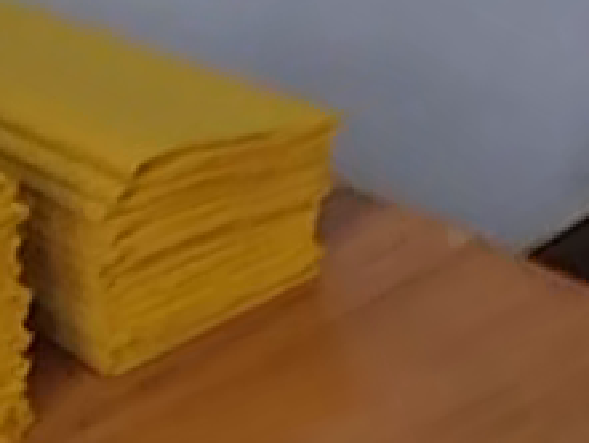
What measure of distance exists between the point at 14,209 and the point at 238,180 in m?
0.120

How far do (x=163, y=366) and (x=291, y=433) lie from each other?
7.3 cm

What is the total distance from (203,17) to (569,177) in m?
0.537

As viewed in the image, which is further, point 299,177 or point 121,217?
point 299,177

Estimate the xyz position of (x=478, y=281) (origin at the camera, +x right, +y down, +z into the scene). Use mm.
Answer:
(80, 26, 702)

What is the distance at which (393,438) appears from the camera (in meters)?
0.613

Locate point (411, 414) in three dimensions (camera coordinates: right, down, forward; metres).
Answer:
(0.045, 0.076, 0.626)

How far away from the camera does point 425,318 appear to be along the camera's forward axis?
26.93 inches

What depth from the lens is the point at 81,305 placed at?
2.102 ft

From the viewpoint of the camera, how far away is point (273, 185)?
0.675m

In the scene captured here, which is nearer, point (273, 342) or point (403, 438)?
point (403, 438)

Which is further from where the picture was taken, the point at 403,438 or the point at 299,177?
the point at 299,177

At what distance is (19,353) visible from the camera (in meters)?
0.602

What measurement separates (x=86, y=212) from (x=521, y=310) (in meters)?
0.192

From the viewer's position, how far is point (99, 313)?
0.638 m

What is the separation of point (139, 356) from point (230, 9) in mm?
435

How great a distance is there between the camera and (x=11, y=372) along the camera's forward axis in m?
0.602

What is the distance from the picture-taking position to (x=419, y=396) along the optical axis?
637mm

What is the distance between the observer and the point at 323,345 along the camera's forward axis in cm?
67.4

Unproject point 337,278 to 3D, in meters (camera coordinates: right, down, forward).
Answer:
(0.019, 0.026, 0.711)

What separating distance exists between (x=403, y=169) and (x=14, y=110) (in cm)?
62.9
